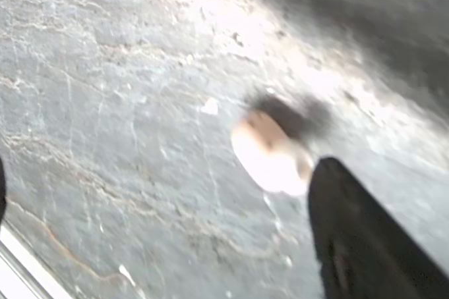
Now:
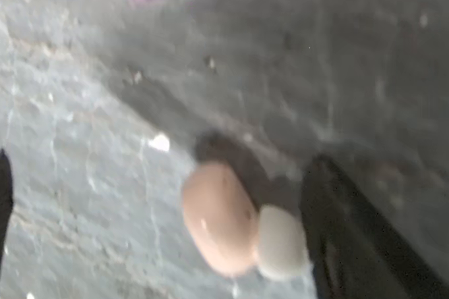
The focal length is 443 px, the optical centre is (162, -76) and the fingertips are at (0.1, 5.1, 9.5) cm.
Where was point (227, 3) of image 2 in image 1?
out of view
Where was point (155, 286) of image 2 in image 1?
[218, 233]
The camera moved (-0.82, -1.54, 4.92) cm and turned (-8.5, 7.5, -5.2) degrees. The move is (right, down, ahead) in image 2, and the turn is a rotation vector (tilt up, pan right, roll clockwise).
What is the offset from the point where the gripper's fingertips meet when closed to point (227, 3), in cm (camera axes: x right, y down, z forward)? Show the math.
Match in image 1: out of view, so can't triangulate
Estimated depth ≈ 9.7 cm
Right of the camera = (x − centre x) × depth / focal length = (227 − 162) × 9.7 / 443 = 1.4 cm
Down from the camera = (y − centre y) × depth / focal length = (3 − (-76)) × 9.7 / 443 = 1.7 cm
From the fingertips = (right, down, depth) − fingertips = (1.4, 1.7, 9.7) − (0.1, 5.1, 9.5) = (1.3, -3.4, 0.2) cm
Between the fingers? no
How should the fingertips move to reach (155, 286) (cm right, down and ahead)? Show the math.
Match in image 1: (218, 233)
Lens distortion: small
Without the rotation = (218, 233) rotated by (8.5, -7.5, 5.2) degrees = (135, 144)
Disparity in y = 144 − 286 = -142 px
Pixels from centre = 144 − (-76) = 220 px
Depth = (focal length × move down − pixels from centre × move ahead) / disparity = (443 × (-1.54) − 220 × 4.92) / (-142) = (-682.22 − 1082.4) / (-142) = -1764.62 / (-142) = 12.4 cm
Right of the camera ≈ -0.2 cm
Down from the camera ≈ 9.5 cm
From the fingertips = (right, down, depth) − fingertips = (-0.2, 9.5, 12.4) − (0.1, 5.1, 9.5) = (-0.3, 4.4, 2.9) cm
Between the fingers? no
